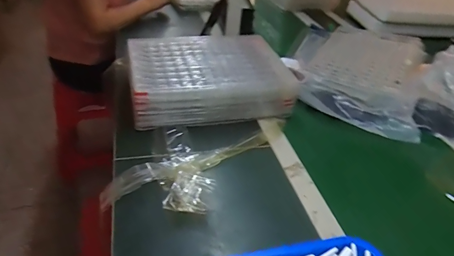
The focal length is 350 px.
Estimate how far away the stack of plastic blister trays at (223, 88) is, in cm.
81.1
